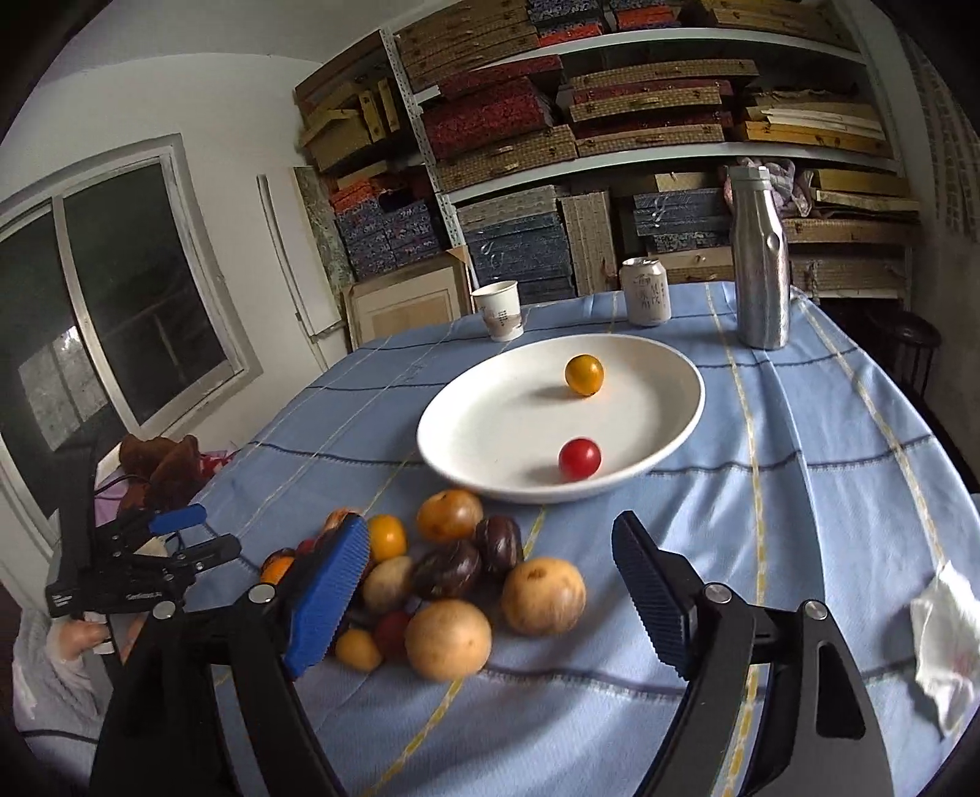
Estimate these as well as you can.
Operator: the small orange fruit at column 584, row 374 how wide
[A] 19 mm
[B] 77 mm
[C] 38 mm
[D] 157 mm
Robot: [C] 38 mm
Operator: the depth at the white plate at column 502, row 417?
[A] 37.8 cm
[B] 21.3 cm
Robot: [A] 37.8 cm
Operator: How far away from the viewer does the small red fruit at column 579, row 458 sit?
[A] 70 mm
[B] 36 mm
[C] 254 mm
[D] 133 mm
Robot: [C] 254 mm
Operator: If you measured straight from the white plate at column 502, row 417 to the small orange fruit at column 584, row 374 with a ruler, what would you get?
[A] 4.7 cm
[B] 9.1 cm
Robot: [B] 9.1 cm
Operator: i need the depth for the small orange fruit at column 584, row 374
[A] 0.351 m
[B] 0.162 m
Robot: [A] 0.351 m
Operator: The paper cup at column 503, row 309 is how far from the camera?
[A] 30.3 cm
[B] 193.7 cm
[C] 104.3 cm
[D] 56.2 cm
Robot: [D] 56.2 cm
